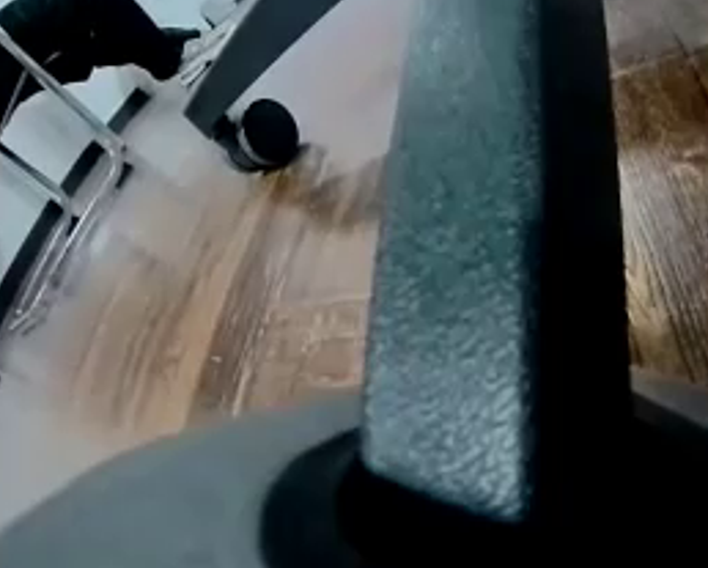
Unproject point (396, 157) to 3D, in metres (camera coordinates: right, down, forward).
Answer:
(0.007, -0.024, 0.078)

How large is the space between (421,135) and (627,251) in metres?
0.108

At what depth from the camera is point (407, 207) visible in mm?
74

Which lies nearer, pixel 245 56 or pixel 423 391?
pixel 423 391

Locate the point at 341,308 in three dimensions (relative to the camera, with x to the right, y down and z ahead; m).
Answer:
(-0.007, 0.013, 0.237)

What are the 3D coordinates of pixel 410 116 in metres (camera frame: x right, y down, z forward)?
(0.010, -0.032, 0.077)

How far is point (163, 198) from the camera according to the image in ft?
2.139

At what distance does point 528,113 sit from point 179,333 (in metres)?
0.360

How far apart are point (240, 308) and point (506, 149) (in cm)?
27.5

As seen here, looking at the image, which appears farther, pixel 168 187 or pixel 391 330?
pixel 168 187

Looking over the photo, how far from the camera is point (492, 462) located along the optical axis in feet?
0.195

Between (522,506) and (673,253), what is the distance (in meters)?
0.115

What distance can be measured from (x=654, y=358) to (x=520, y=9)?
0.380ft

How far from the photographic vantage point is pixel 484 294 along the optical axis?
0.205 ft

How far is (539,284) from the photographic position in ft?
0.188

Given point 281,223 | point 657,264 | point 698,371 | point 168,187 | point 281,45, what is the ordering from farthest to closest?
point 168,187, point 281,223, point 281,45, point 657,264, point 698,371

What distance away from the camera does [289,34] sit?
0.711 feet

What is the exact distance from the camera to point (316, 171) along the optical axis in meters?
0.337

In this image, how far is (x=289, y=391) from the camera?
0.237 metres

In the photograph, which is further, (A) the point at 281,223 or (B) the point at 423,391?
(A) the point at 281,223

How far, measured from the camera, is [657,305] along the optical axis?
11.8 centimetres

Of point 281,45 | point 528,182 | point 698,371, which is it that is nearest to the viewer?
point 528,182
